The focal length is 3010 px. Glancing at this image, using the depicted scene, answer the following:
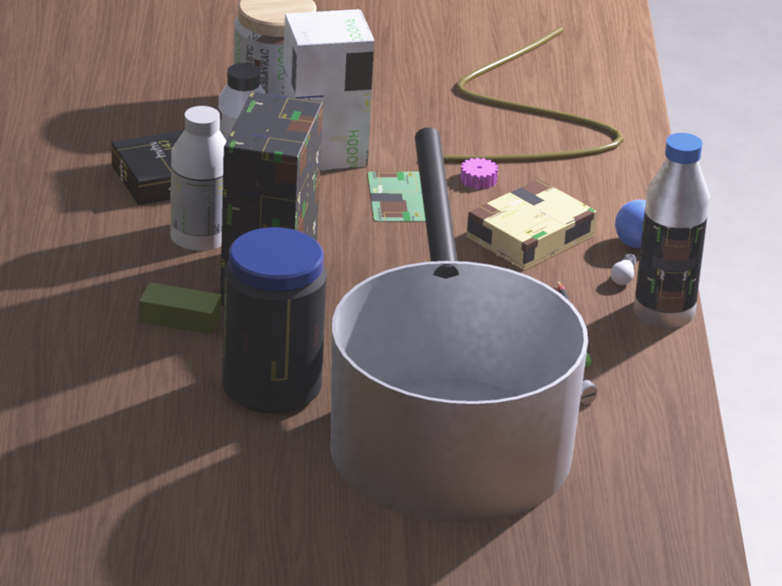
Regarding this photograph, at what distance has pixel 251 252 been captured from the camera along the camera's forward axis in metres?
2.39

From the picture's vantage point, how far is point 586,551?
230.6 cm

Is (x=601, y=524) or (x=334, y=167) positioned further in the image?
(x=334, y=167)

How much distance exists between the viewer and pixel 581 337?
2362 millimetres

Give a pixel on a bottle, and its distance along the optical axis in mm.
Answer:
[673,236], 2524 mm

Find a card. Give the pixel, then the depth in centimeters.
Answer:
(396, 196), 273.2 centimeters

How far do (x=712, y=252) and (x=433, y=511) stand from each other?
2.03m

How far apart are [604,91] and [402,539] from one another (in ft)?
2.45

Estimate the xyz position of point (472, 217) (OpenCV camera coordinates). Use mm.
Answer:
(72, -67, 2664)

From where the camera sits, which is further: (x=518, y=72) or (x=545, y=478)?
(x=518, y=72)

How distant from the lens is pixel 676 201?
98.75 inches

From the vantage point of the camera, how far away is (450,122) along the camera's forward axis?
285.2 cm

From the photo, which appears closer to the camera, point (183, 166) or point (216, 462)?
point (216, 462)

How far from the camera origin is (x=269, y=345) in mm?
2395

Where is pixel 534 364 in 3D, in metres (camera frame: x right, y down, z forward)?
(0.117, 0.058, 2.446)

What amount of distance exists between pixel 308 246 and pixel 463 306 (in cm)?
14.1

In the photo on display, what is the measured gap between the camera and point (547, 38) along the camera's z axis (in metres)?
2.99

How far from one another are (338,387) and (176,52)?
701 millimetres

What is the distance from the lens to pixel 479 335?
96.89 inches
